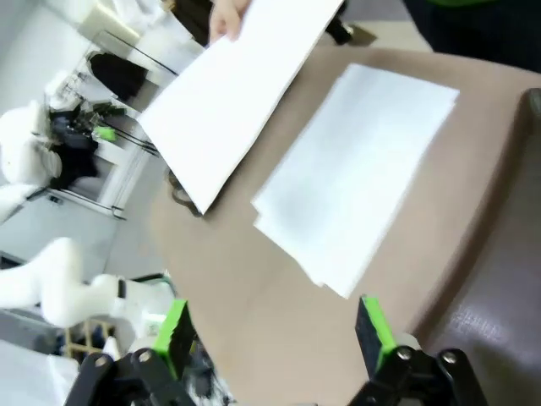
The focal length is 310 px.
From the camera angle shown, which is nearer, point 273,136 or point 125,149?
point 273,136

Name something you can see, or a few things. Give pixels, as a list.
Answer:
- lifted sheet (237, 90)

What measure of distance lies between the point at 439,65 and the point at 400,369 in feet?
1.37

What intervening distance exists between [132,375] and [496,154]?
0.36 meters

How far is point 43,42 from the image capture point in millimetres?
2704

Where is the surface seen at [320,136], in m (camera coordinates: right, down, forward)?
(0.078, -0.119, 0.470)

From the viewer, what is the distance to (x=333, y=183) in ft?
1.37

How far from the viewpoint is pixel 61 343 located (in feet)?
8.64

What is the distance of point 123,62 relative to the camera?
3.33 metres

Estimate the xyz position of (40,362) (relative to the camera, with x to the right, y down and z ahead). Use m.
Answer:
(-0.956, 0.622, 0.881)

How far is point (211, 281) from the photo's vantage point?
540mm

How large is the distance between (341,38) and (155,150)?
3.13m

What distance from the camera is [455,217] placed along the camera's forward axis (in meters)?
0.28

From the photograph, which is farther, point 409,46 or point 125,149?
point 125,149

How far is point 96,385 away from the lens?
70 mm

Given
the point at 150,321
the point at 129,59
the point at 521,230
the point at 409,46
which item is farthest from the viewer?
the point at 129,59

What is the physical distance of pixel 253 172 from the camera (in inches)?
22.17

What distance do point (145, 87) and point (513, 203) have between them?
4426 millimetres
